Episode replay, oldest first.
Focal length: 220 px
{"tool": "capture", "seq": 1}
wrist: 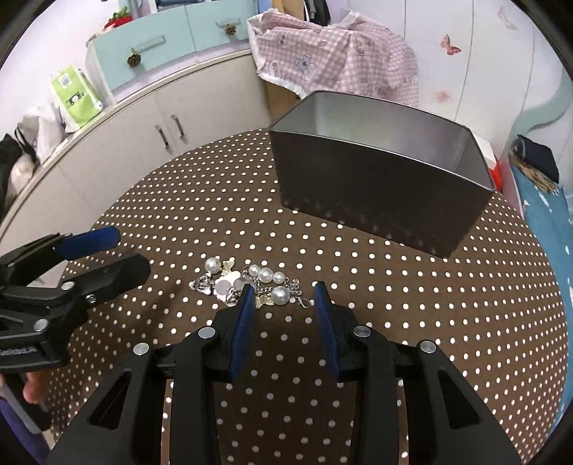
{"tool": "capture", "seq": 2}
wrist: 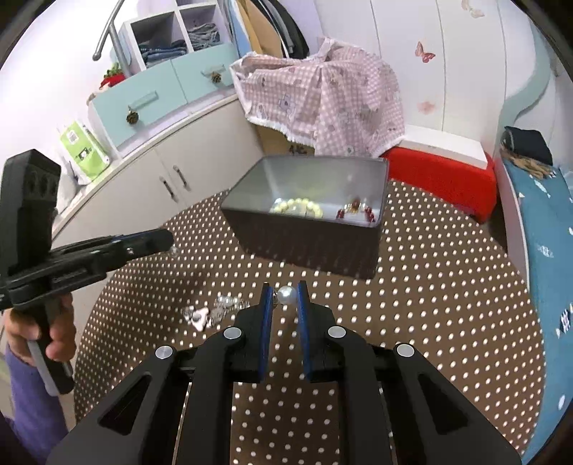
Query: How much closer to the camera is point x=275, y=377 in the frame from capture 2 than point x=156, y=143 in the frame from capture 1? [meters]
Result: 0.476 m.
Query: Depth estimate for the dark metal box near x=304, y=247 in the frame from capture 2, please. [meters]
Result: ~0.187 m.
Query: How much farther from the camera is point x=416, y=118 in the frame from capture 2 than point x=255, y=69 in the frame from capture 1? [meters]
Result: 0.308 m.
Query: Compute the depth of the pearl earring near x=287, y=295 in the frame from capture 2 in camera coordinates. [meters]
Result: ~0.126 m.
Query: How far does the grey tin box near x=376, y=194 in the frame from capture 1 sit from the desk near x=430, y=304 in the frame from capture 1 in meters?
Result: ~0.080 m.
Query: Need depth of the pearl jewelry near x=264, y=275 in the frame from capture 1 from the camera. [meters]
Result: ~0.136 m.
